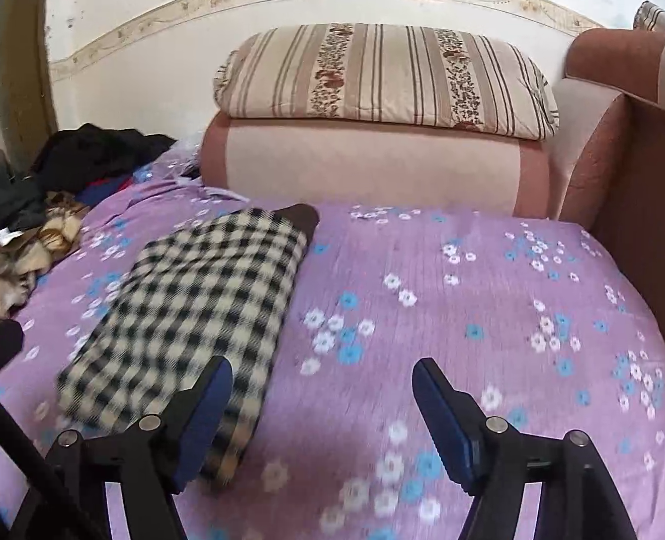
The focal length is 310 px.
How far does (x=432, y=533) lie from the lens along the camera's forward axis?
16.1 cm

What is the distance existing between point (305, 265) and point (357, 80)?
0.39m

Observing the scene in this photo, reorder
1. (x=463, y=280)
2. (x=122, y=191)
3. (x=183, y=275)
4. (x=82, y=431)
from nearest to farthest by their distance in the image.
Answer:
(x=82, y=431) → (x=183, y=275) → (x=463, y=280) → (x=122, y=191)

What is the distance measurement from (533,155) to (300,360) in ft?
2.09

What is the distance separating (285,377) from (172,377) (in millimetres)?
114

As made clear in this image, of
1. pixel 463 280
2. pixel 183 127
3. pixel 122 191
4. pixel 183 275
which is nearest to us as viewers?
pixel 183 275

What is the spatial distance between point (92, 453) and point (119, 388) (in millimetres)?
229

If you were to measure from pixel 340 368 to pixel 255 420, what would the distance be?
110 millimetres

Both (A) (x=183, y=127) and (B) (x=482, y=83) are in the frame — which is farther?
(A) (x=183, y=127)

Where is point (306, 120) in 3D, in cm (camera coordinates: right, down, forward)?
(-5.2, -30.9, 58.5)

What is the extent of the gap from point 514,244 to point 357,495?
1.535ft

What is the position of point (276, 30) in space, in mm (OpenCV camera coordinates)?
(-137, -624, 617)

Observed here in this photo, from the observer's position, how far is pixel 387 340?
332 mm

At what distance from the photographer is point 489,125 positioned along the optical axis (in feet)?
1.69

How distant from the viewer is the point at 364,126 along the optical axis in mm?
571

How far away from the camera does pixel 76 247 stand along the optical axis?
0.49 m

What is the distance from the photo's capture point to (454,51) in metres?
0.53

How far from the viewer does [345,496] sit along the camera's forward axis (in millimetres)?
194

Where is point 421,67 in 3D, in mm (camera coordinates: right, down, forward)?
(188, -420, 524)

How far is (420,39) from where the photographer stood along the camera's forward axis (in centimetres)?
55.2

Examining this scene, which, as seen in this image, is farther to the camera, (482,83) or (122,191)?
(122,191)

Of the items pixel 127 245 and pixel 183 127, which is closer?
pixel 127 245

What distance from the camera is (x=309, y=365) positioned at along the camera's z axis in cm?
30.7
